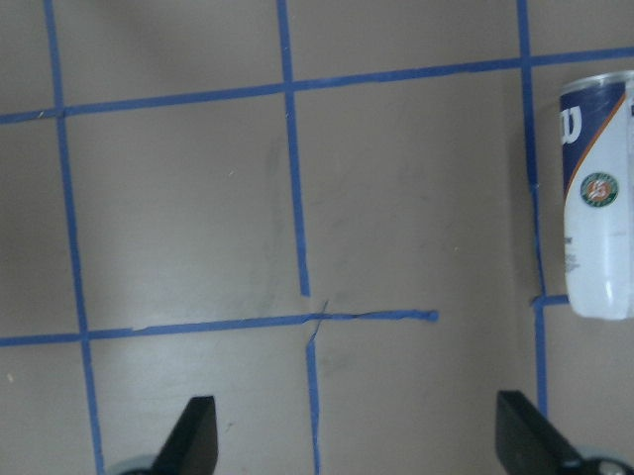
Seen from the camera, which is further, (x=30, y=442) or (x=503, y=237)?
(x=30, y=442)

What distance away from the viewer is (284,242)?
48.1 cm

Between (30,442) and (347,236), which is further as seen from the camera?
(30,442)

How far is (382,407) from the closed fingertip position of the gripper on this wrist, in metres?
0.356

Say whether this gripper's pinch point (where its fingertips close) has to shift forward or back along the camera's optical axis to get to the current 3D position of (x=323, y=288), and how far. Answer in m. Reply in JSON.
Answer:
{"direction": "forward", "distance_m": 0.323}

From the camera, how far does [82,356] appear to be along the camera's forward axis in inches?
19.76

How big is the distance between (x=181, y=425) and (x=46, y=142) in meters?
0.463

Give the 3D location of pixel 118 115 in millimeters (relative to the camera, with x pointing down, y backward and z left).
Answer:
(-129, -479, 208)

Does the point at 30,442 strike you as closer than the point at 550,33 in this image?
No

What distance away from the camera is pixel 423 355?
484 millimetres

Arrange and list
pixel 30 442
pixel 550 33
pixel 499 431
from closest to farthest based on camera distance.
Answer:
pixel 499 431
pixel 550 33
pixel 30 442

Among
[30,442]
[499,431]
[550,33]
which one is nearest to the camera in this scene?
[499,431]

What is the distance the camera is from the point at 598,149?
40.1cm

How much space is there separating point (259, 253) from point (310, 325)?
0.305 ft

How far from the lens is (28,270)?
1.630 feet

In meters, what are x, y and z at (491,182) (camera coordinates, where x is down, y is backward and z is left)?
(-0.058, -0.467, -0.176)

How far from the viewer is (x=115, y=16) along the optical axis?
47.0cm

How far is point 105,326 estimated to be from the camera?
0.498m

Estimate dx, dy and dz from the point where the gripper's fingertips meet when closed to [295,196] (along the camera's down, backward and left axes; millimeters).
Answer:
(-102, -316, 36)

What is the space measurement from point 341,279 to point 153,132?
9.81 inches

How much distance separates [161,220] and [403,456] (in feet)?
1.186

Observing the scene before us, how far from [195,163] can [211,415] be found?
1.233 ft

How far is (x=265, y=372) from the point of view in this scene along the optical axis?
49.4 centimetres

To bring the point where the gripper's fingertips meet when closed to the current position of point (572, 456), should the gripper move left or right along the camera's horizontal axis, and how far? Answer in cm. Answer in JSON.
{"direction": "right", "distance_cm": 4.9}

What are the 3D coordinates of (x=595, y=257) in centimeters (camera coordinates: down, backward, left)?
(1.7, -41.2, -24.9)

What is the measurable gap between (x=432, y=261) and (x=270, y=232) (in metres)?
0.170

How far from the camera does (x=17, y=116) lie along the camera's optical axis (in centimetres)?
48.4
